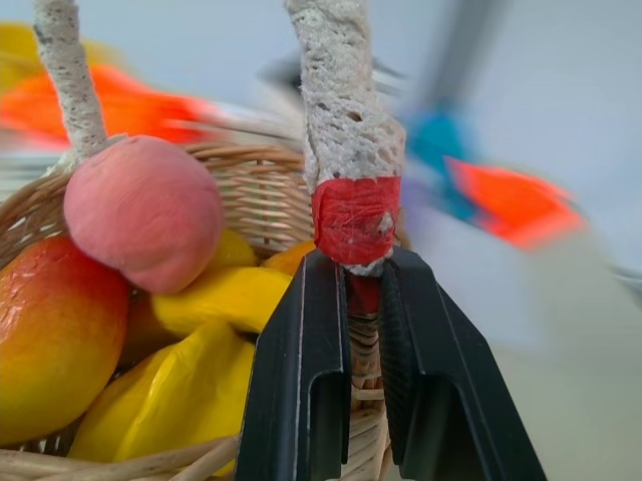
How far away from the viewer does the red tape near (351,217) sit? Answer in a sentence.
I'd estimate 7.4 centimetres.
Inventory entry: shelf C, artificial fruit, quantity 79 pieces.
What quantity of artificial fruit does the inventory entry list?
The entry lists 79 pieces of artificial fruit.
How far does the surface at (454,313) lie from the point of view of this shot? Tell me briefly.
6.8 centimetres from the camera.
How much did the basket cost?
I can't tell the basket's price from this photo.
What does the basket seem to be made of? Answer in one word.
Wicker
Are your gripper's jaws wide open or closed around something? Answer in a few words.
Closed around something
